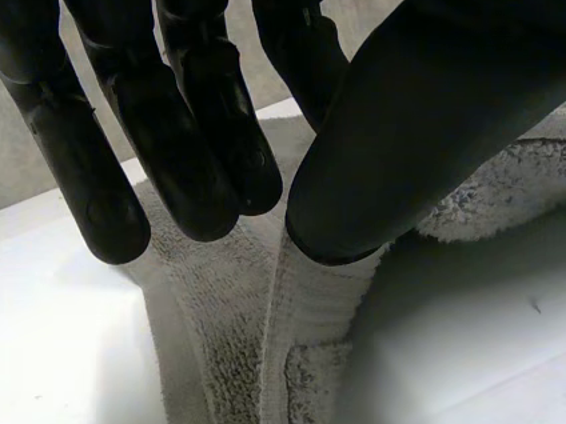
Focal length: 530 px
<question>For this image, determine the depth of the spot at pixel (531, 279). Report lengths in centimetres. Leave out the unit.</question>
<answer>18.6</answer>
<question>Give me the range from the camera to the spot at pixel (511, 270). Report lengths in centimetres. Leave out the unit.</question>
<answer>19.3</answer>
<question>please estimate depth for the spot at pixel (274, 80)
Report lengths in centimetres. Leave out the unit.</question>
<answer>65.7</answer>
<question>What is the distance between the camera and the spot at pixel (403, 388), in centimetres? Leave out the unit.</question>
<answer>15.7</answer>
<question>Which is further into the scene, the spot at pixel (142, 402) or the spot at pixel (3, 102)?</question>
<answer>spot at pixel (3, 102)</answer>
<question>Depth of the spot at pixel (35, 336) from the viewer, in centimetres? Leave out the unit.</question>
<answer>27.3</answer>
